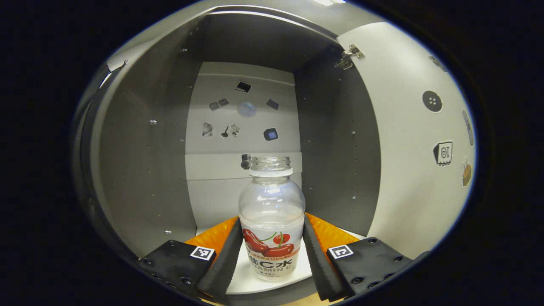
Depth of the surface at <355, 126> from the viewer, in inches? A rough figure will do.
10in, roughly.

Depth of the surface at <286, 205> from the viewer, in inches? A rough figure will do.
4in, roughly.

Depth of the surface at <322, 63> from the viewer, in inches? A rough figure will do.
12in, roughly.

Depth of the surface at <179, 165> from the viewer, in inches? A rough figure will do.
10in, roughly.

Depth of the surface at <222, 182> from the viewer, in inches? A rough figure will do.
13in, roughly.

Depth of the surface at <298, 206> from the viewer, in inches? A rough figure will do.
4in, roughly.

